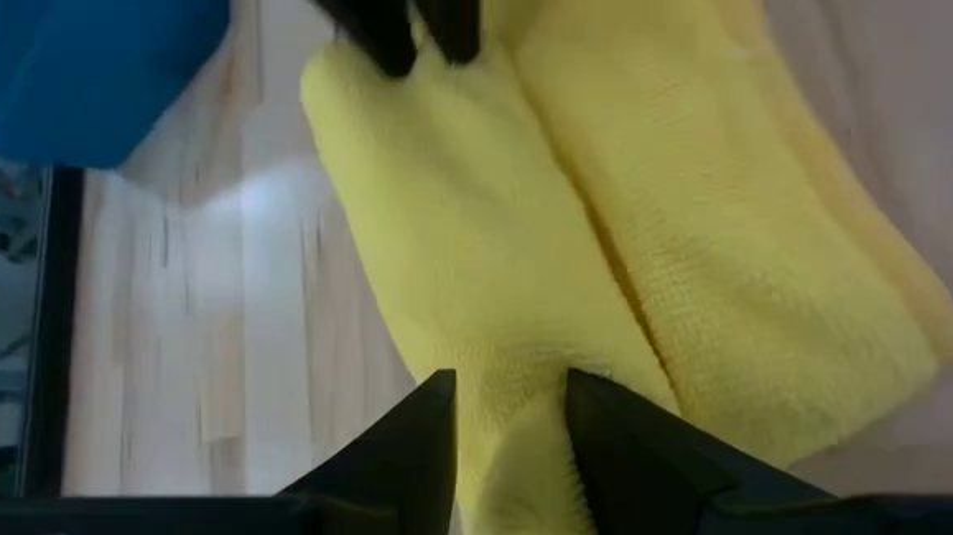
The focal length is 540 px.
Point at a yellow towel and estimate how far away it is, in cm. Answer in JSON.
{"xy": [516, 466], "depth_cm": 10.0}
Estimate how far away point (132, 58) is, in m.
0.28
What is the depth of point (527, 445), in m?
0.10
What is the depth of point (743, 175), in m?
0.10
